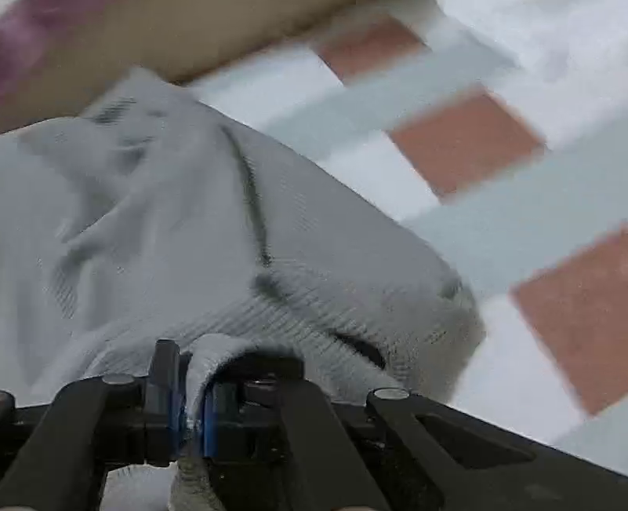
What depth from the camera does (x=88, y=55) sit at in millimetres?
416

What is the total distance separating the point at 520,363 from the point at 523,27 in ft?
0.79

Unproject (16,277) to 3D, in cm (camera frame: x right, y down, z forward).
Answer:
(-18.4, 1.6, 33.0)

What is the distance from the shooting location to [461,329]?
22.9cm

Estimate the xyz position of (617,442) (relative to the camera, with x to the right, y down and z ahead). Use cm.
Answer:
(11.6, 6.9, 18.8)

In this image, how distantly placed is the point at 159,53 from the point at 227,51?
57 mm

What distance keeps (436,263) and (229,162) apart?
136mm

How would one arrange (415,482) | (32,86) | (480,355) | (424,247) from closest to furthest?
1. (415,482)
2. (480,355)
3. (424,247)
4. (32,86)

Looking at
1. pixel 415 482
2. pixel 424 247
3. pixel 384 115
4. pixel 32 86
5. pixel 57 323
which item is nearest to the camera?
pixel 415 482

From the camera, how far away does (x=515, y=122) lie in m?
0.31

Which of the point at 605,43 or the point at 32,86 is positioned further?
the point at 32,86

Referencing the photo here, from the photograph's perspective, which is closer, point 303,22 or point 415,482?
point 415,482

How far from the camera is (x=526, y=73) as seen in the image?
331 millimetres

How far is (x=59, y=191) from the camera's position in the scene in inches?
13.70

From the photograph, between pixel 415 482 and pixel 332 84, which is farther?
pixel 332 84

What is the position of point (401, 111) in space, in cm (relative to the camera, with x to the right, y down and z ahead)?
(5.5, -8.5, 34.6)

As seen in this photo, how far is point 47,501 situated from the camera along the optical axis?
57 mm

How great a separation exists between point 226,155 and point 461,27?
195 mm

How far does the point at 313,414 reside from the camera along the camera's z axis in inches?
3.54

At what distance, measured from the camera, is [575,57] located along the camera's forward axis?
1.063 ft

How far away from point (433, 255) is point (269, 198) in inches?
3.85

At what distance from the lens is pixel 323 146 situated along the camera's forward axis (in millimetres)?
348

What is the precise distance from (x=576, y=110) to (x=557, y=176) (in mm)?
54
